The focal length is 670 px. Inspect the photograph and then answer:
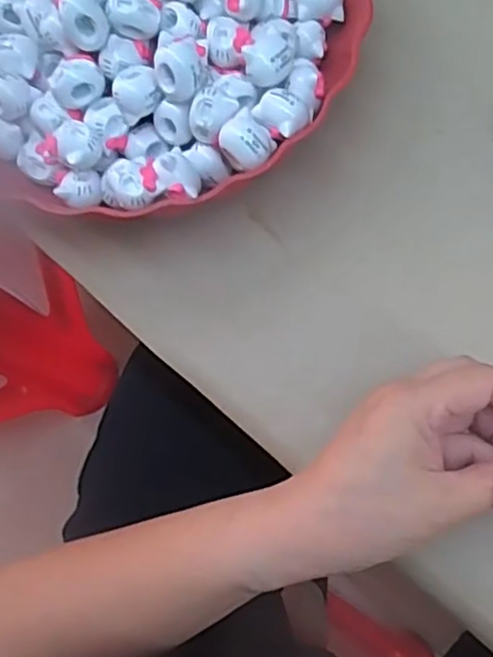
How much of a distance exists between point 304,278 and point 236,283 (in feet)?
0.117

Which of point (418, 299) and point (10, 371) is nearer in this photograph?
point (418, 299)

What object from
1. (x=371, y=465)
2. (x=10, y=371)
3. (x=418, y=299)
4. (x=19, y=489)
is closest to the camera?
(x=371, y=465)

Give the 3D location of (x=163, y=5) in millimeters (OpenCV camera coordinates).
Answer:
(-40, -162, 355)

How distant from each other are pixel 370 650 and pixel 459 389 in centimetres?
65.7

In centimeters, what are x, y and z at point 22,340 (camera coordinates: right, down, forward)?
(-30.4, 2.0, 95.9)

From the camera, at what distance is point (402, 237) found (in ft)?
1.146

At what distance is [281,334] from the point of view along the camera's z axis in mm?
344

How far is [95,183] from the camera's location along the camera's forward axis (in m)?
0.351

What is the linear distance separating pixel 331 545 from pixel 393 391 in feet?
0.222

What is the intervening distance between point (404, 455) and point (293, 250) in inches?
5.39

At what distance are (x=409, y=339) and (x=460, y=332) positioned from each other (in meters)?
0.027

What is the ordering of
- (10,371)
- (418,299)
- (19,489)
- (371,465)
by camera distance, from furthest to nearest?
(19,489)
(10,371)
(418,299)
(371,465)

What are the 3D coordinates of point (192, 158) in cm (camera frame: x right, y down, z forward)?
(-2.6, -8.5, 34.9)

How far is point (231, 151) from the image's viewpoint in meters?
0.327

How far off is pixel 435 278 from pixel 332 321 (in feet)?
0.192

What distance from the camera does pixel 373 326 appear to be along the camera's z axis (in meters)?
0.337

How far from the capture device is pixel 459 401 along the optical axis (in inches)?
10.44

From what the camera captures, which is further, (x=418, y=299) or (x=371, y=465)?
(x=418, y=299)

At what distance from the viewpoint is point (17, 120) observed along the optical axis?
0.369 meters

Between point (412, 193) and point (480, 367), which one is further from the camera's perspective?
point (412, 193)

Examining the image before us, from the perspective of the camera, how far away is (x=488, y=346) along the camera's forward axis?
0.328 meters

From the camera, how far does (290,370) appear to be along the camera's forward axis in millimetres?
338
